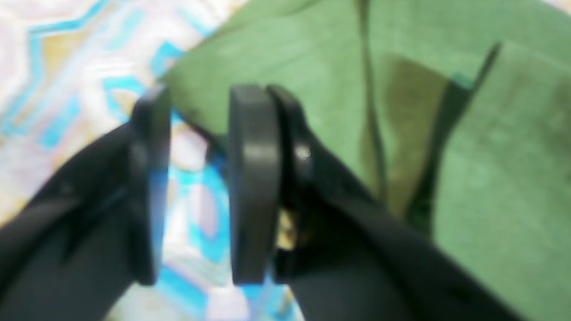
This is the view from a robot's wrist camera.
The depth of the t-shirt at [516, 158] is 17.0 centimetres.
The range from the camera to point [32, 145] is 13.7 centimetres.
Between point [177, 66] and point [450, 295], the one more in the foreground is point [450, 295].
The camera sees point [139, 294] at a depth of 13.7 centimetres.
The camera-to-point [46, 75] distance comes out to 14.4 centimetres.
